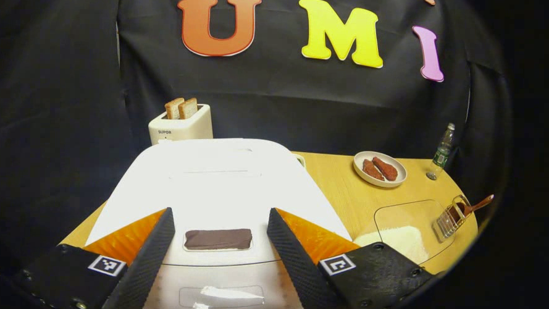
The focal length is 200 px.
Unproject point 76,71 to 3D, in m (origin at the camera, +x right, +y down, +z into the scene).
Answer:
(-0.631, -0.304, 0.338)

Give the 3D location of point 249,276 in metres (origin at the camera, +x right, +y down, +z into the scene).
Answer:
(-0.011, 0.097, 0.112)

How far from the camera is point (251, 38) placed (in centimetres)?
59.2

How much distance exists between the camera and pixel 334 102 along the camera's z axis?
72.7 centimetres

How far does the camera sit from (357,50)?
2.078 ft

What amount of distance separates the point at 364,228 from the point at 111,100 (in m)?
0.93

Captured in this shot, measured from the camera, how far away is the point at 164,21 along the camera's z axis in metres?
0.49

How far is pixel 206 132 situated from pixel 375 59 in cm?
74.0

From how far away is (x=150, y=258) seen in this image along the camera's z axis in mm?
82

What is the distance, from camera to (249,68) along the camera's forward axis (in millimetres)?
650

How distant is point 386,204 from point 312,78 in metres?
0.55

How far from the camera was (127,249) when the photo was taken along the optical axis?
7.6 centimetres

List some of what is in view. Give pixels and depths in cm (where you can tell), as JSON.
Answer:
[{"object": "toaster", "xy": [180, 123], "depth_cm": 42.8}, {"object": "rice container", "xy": [401, 228]}, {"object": "white rice cooker", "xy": [215, 182]}, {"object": "bottle", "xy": [443, 144]}, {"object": "dark panel", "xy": [218, 238]}]

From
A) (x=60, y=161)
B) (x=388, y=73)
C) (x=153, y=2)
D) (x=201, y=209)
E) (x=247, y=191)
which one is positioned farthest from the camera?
(x=388, y=73)

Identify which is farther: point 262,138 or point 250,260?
point 262,138

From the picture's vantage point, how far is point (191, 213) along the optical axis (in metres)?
0.17

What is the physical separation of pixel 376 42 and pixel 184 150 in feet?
2.75

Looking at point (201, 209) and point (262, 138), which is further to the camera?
point (262, 138)
